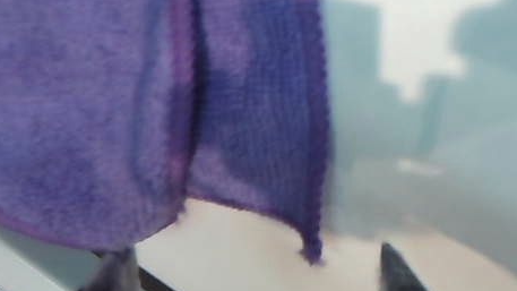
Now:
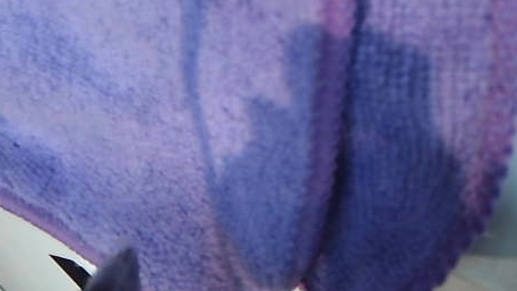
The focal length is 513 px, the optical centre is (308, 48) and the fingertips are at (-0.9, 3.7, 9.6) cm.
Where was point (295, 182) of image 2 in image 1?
[162, 94]
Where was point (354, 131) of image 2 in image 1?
[206, 42]
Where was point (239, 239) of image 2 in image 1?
[121, 158]
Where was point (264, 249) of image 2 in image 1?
[142, 158]
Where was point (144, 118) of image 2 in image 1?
[25, 72]
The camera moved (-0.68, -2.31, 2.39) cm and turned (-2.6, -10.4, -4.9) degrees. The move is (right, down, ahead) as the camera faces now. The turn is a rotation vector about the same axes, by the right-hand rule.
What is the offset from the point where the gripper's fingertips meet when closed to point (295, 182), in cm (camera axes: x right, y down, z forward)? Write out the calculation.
Match in image 1: (162, 94)
Lens distortion: small
Without the rotation = (162, 94) rotated by (2.6, 10.4, 4.9) degrees = (257, 61)
Disparity in y = 61 − 182 = -121 px
Pixels from centre = 61 − 48 = 13 px
Depth = (focal length × move down − pixels from centre × move ahead) ÷ disparity = (513 × (-2.31) − 13 × 2.39) ÷ (-121) = (-1185.03 − 31.07) ÷ (-121) = -1216.1 ÷ (-121) = 10.1 cm
Right of the camera = (x − centre x) × depth ÷ focal length = (295 − 308) × 10.1 ÷ 513 = -0.3 cm
Down from the camera = (y − centre y) × depth ÷ focal length = (182 − 48) × 10.1 ÷ 513 = 2.6 cm
From the fingertips = (right, down, depth) − fingertips = (-0.3, 2.6, 10.1) − (-0.9, 3.7, 9.6) = (0.6, -1.1, 0.5) cm
Between the fingers? maybe
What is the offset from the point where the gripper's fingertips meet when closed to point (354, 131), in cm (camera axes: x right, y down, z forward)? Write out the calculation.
Match in image 1: (206, 42)
Lens distortion: small
Without the rotation = (206, 42) rotated by (2.6, 10.4, 4.9) degrees = (302, 14)
Disparity in y = 14 − 131 = -117 px
Pixels from centre = 14 − 48 = -34 px
Depth = (focal length × move down − pixels from centre × move ahead) ÷ disparity = (513 × (-2.31) − (-34) × 2.39) ÷ (-117) = (-1185.03 − (-81.26)) ÷ (-117) = -1103.77 ÷ (-117) = 9.4 cm
Right of the camera = (x − centre x) × depth ÷ focal length = (354 − 308) × 9.4 ÷ 513 = 0.8 cm
Down from the camera = (y − centre y) × depth ÷ focal length = (131 − 48) × 9.4 ÷ 513 = 1.5 cm
From the fingertips = (right, down, depth) − fingertips = (0.8, 1.5, 9.4) − (-0.9, 3.7, 9.6) = (1.7, -2.2, -0.2) cm
Between the fingers? no
